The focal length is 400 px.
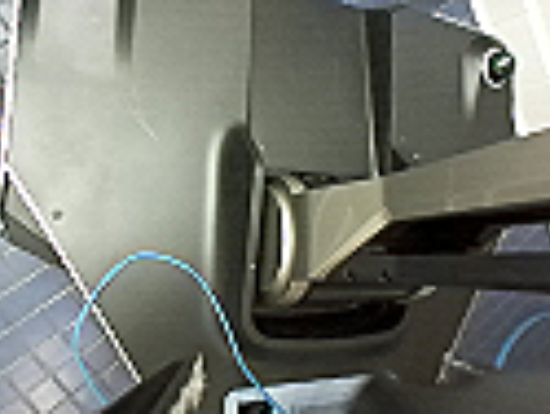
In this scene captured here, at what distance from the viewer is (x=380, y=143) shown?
512 mm

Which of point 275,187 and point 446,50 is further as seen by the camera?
point 446,50

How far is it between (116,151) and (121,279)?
0.120 meters

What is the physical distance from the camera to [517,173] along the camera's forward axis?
0.645ft

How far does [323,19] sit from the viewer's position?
52.6 cm

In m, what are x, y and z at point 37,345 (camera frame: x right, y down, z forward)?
(-0.390, 0.228, 0.611)

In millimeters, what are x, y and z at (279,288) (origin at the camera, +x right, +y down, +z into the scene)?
(3, 73, 351)

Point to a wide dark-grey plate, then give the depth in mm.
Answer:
(129,143), 369 mm

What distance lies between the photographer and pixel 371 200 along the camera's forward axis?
277mm

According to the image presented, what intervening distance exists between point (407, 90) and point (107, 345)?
2.015ft

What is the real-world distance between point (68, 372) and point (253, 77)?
1.851 ft

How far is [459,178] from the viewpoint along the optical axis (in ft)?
0.734

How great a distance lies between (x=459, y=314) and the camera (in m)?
0.536

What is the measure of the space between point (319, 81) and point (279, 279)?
0.906 ft

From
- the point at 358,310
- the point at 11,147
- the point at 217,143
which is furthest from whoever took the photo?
the point at 358,310

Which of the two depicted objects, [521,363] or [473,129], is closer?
[473,129]

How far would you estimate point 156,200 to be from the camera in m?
0.375

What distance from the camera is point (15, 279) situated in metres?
0.593
